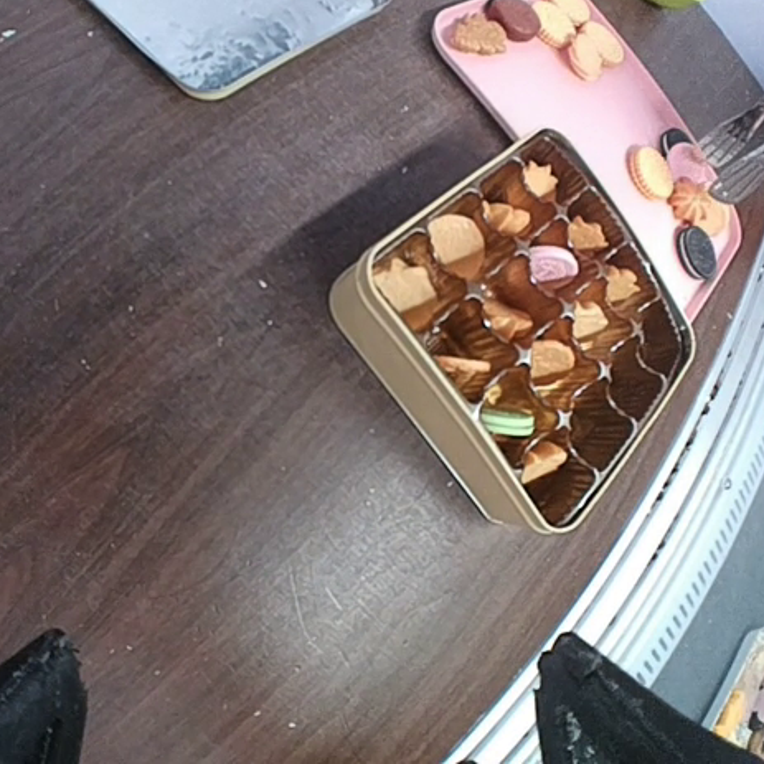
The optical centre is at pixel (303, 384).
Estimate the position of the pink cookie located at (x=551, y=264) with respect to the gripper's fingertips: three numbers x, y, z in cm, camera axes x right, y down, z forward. (14.1, -12.2, 20.1)
